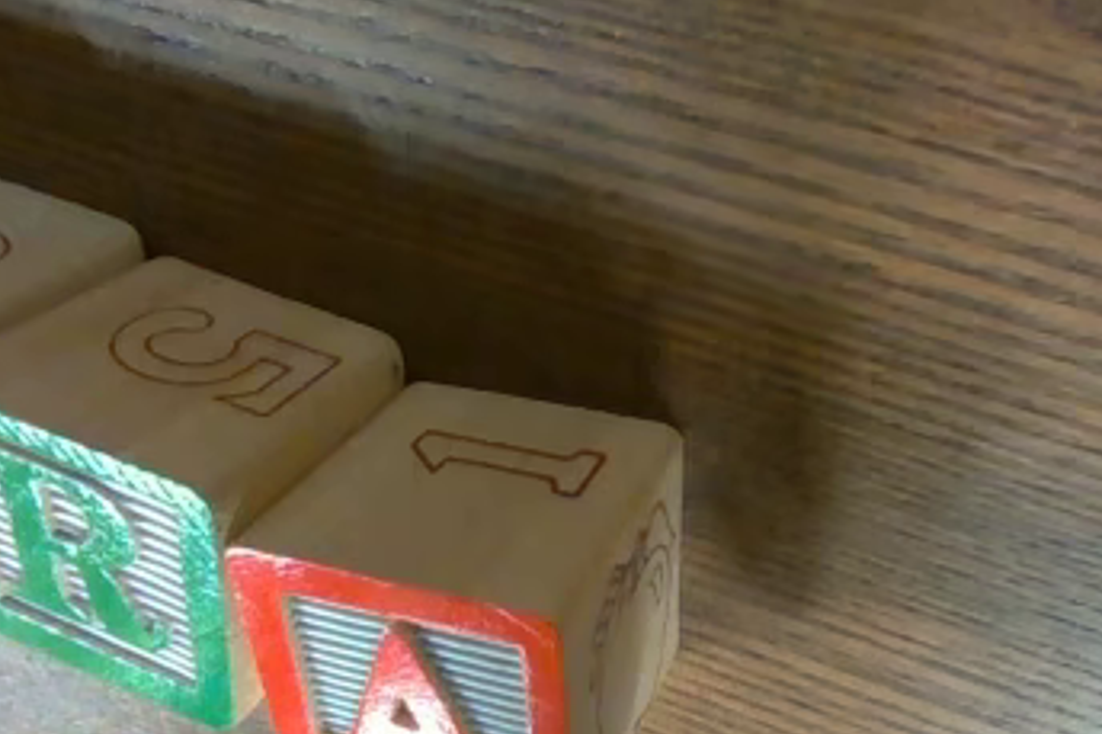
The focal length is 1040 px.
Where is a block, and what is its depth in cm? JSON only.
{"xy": [456, 572], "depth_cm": 8.2}
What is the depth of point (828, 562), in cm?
10.3
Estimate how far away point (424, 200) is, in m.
0.095
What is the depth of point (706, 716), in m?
0.120
